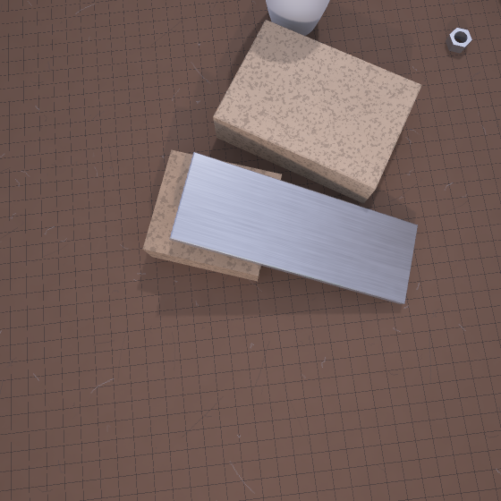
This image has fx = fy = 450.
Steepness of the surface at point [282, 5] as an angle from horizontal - 83 degrees
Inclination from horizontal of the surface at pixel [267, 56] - 0 degrees
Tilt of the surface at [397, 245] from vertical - 75 degrees
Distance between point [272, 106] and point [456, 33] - 14.1 cm
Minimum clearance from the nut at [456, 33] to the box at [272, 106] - 5.2 cm
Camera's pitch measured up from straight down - 11 degrees
